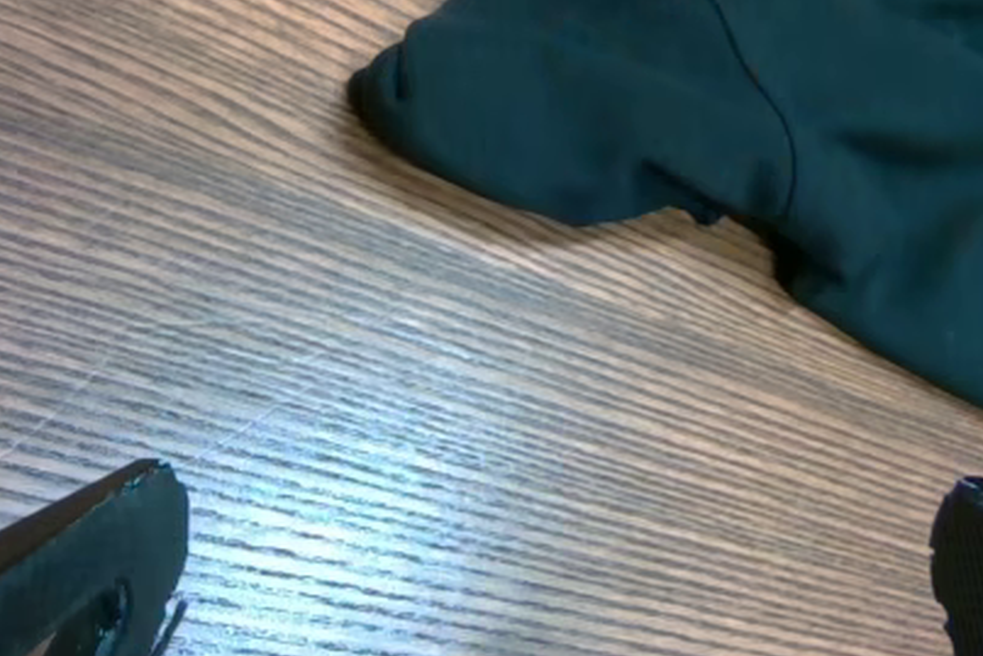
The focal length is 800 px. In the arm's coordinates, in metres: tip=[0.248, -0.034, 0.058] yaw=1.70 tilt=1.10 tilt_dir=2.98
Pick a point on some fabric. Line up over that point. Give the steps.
Fabric: at (803, 76)
Going straight down, the gripper lands at: (370, 582)
Offset right in the image ≈ 0.099 m
Offset up in the image ≈ 0.143 m
Image right, in the arm's axes = (cos(yaw), sin(yaw)) = (cos(1.70), sin(1.70)) = (-0.129, 0.992)
Image up, in the arm's axes = (-sin(yaw), cos(yaw)) = (-0.992, -0.129)
Move = offset right · image right + offset up · image up = 0.099 · (-0.129, 0.992) + 0.143 · (-0.992, -0.129) = (-0.155, 0.080) m
New position = tip + move = (0.248, -0.034) + (-0.155, 0.080) = (0.093, 0.046) m
Distance to move = √((-0.155)² + 0.080²) = 0.174 m
Lined up to begin with (within 0.02 m)? 0.174 ≥ 0.02, so no
